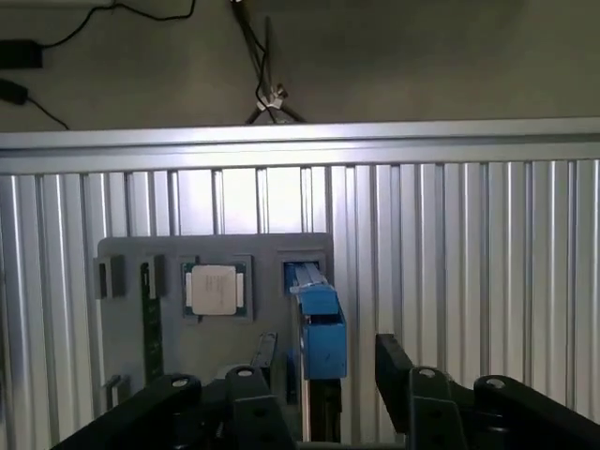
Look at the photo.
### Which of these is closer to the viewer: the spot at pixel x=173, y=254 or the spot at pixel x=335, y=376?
spot at pixel x=335, y=376

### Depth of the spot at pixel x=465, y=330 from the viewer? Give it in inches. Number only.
13.2

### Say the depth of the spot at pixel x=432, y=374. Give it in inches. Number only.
4.0

